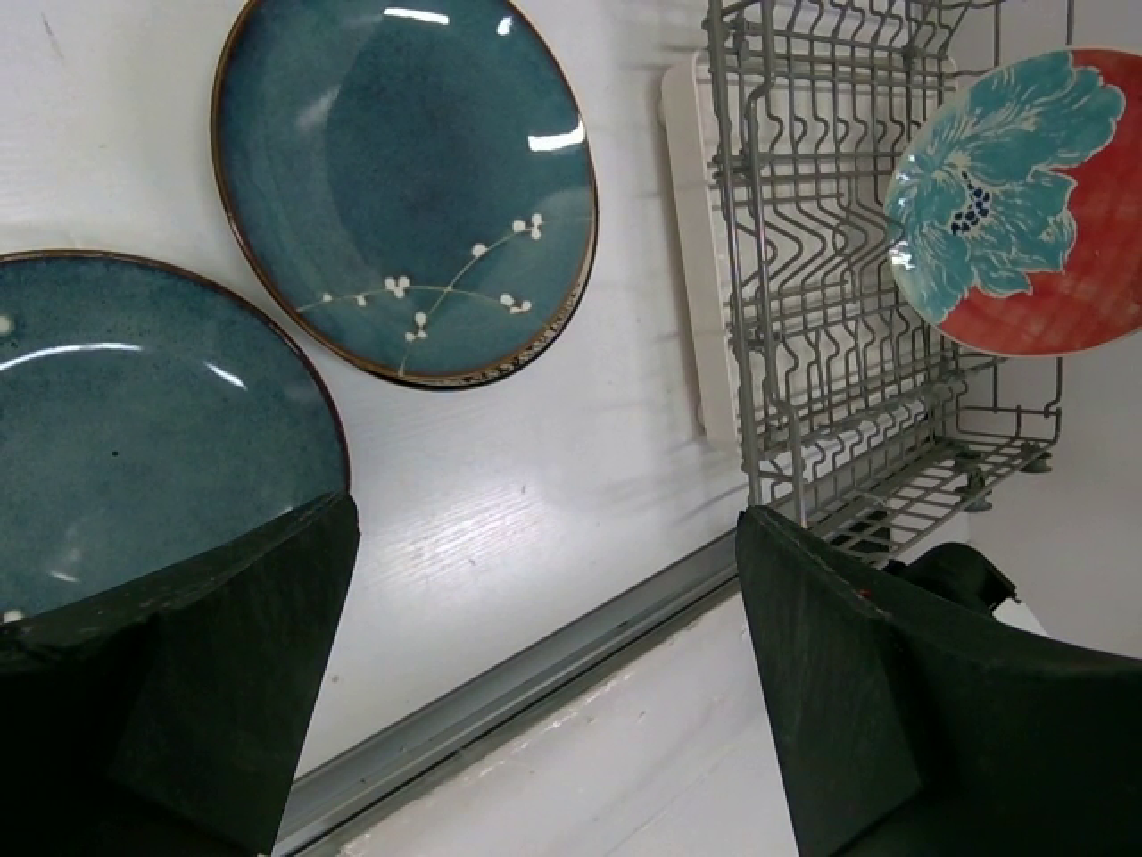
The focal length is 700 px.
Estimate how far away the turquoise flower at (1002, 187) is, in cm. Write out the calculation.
Actual size ≈ 13.0 cm
Endpoints: (912, 145), (1075, 221)
Size in the image = sqrt((1075 - 912)^2 + (221 - 145)^2) = 180 px
Depth = focal length * actual size / size in the image = 700 * 13.0 / 180 = 50.6 cm
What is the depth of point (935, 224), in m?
0.558
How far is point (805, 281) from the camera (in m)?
0.555
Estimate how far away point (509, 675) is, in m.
0.482
